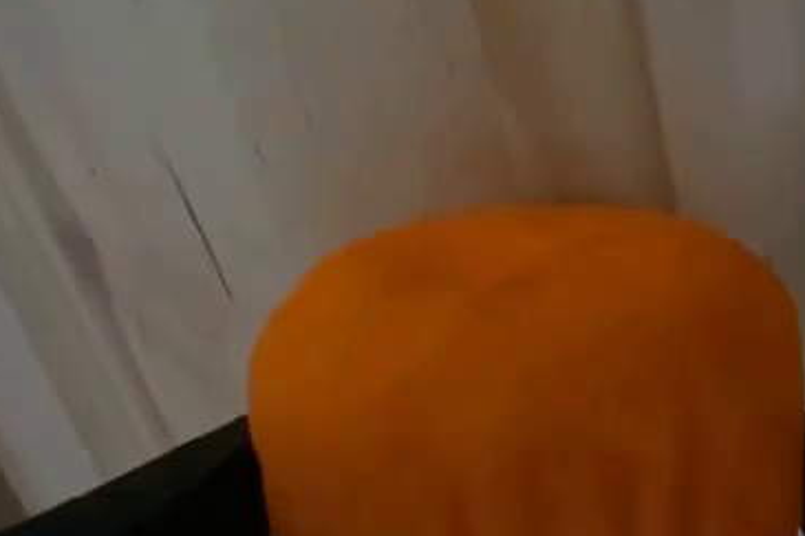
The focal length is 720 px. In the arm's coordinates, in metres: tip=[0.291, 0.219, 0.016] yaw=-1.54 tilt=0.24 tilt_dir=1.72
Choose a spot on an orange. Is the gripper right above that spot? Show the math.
Orange: pixel (526, 451)
Going straight down, the gripper lands at: (552, 448)
Error right in the image ≈ 0.000 m
Error up in the image ≈ 0.015 m
Image right, in the arm's axes = (cos(yaw), sin(yaw)) = (cos(-1.54), sin(-1.54)) = (0.031, -1.000)
Image up, in the arm's axes = (-sin(yaw), cos(yaw)) = (1.000, 0.031)
Move = error right * image right + error up * image up = 0.000 * (0.031, -1.000) + 0.015 * (1.000, 0.031) = (0.015, 0.000) m
New position = tip + move = (0.291, 0.219) + (0.015, 0.000) = (0.306, 0.219) m
Distance to move = sqrt(0.015^2 + 0.000^2) = 0.015 m
Lined up (within 0.02 m)? 0.015 < 0.02, so yes
